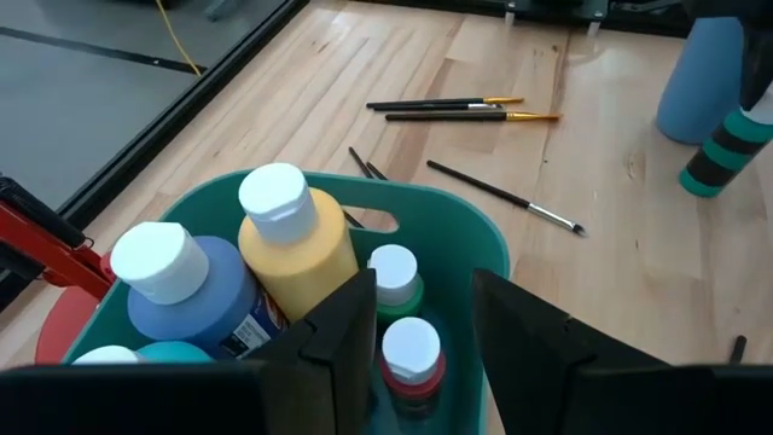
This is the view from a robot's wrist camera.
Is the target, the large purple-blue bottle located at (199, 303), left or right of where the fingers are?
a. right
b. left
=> b. left
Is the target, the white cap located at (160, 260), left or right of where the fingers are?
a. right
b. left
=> b. left
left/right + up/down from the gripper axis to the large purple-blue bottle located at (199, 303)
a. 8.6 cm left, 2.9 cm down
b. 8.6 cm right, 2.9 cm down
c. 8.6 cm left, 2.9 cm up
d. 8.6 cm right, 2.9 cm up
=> a. 8.6 cm left, 2.9 cm down
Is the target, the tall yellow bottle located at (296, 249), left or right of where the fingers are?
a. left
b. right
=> a. left
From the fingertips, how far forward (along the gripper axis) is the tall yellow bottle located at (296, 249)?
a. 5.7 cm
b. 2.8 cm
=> a. 5.7 cm
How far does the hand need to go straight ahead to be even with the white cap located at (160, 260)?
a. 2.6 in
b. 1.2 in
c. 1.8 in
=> b. 1.2 in
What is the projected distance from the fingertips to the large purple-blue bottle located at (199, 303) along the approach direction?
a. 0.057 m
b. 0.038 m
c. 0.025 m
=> b. 0.038 m
